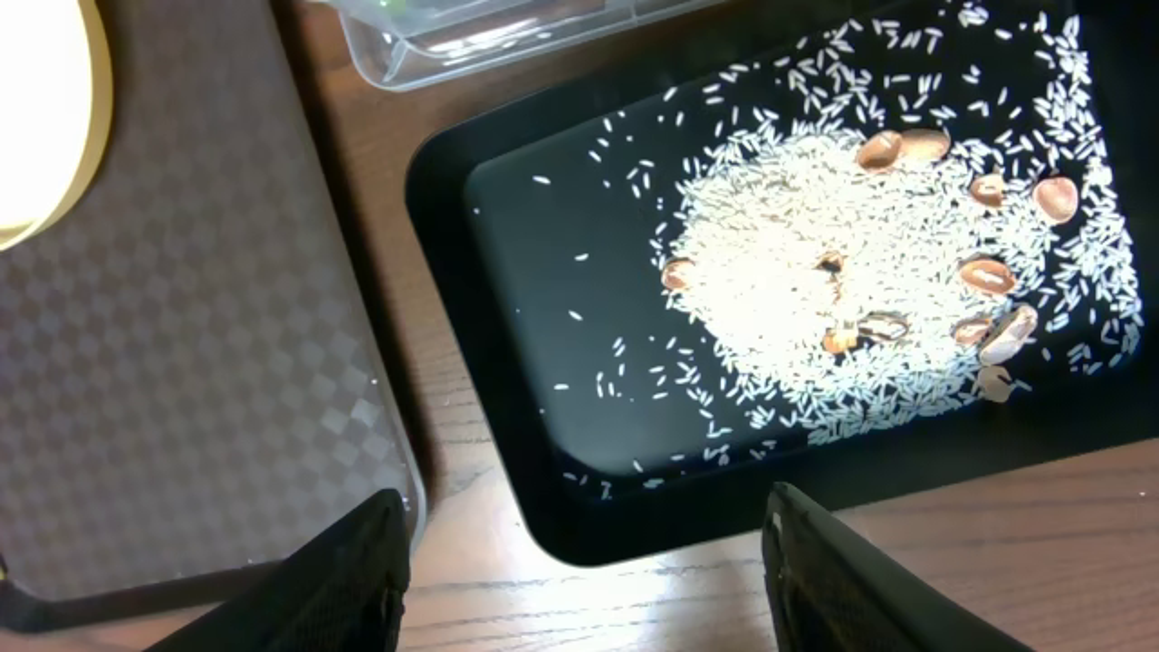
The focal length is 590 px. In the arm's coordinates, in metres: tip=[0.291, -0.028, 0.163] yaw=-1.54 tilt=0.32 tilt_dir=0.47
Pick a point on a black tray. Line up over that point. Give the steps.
Black tray: at (542, 272)
Spot straight below the gripper: (629, 346)
Error right in the picture ~ -0.039 m
Error up in the picture ~ 0.033 m
Picture right, in the arm's axes = (cos(yaw), sin(yaw)) = (cos(-1.54), sin(-1.54)) = (0.031, -1.000)
Picture up, in the arm's axes = (-sin(yaw), cos(yaw)) = (1.000, 0.031)
Move = error right * picture right + error up * picture up = -0.039 * (0.031, -1.000) + 0.033 * (1.000, 0.031) = (0.032, 0.040) m
New position = tip + move = (0.291, -0.028) + (0.032, 0.040) = (0.323, 0.012) m
Length of the move = sqrt(0.032**2 + 0.040**2) = 0.051 m
Already lined up (within 0.02 m)? 0.051 >= 0.02, so no
